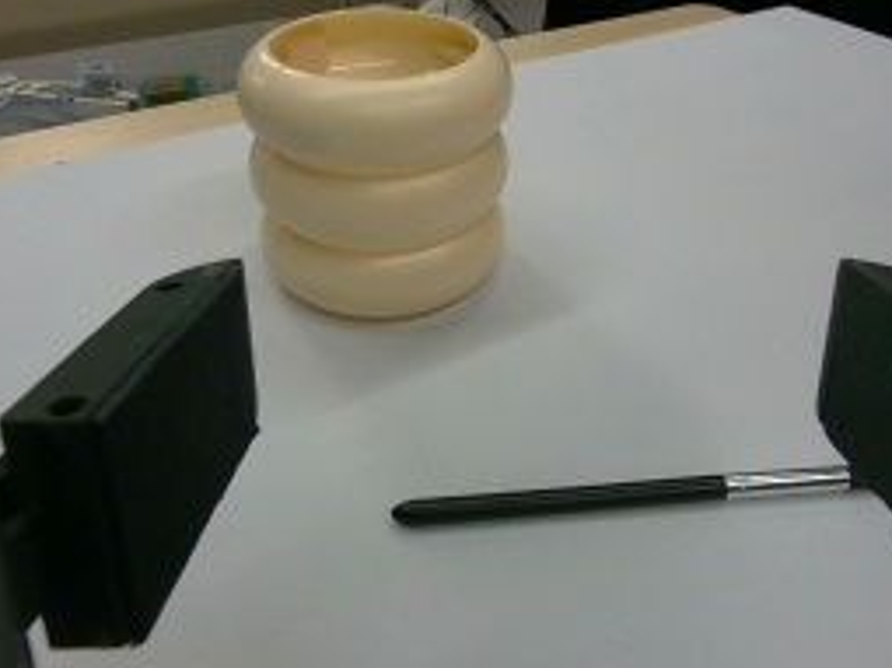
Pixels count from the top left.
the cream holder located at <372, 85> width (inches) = 4
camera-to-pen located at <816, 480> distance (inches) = 9
